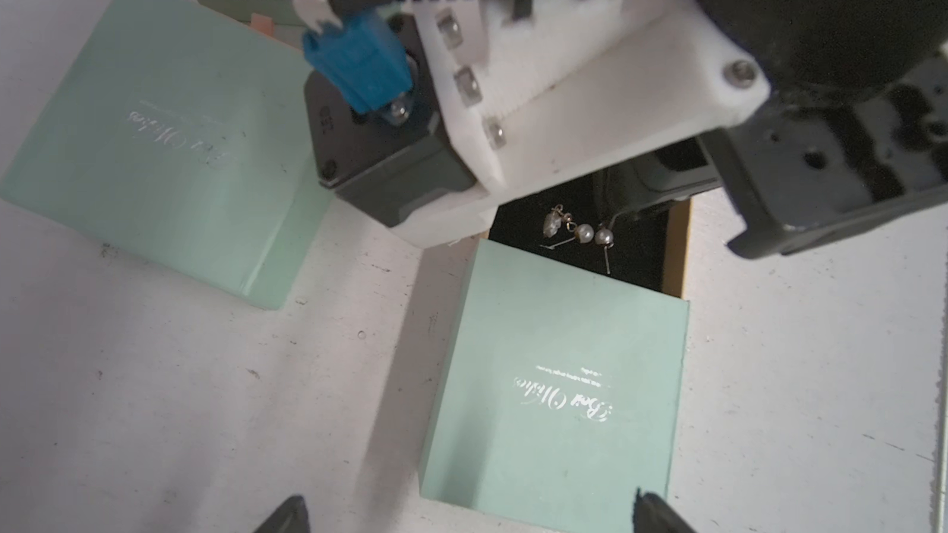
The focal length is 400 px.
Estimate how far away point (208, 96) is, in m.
0.140
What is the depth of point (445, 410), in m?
0.146
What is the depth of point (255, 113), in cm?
14.1
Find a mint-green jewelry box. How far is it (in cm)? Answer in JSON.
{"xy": [552, 427], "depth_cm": 14.8}
